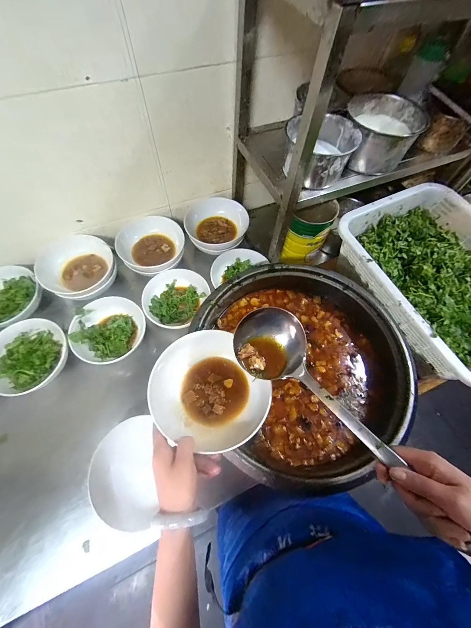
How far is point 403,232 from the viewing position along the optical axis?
687 millimetres

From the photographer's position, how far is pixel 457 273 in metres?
0.65

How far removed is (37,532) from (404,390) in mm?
779

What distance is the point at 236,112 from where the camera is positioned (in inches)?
23.87

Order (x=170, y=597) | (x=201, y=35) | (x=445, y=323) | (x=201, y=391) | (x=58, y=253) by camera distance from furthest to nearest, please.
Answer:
(x=58, y=253) > (x=445, y=323) > (x=201, y=35) > (x=201, y=391) > (x=170, y=597)

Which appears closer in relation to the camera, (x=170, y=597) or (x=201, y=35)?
(x=170, y=597)

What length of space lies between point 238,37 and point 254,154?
0.655 feet

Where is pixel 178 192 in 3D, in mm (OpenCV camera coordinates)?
(-165, -352, 732)

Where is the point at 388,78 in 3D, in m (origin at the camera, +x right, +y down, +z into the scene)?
(0.396, -0.613, 0.655)

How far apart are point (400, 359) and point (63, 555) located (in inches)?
30.05

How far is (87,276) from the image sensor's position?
693 mm

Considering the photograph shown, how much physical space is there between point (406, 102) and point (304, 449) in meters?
0.80

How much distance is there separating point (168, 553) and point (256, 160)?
2.405ft

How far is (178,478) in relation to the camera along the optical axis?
318mm

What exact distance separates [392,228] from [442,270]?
164mm

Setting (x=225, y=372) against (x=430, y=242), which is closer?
(x=225, y=372)

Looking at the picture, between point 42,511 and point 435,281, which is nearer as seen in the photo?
point 42,511

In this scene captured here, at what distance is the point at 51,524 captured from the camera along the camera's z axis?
51.7 cm

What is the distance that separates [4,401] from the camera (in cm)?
61.7

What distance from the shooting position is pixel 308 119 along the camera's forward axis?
39.8 centimetres

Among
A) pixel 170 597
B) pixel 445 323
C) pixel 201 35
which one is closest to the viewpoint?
pixel 170 597

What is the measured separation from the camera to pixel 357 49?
64.7 centimetres

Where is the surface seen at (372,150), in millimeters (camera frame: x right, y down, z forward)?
(304, -364, 560)
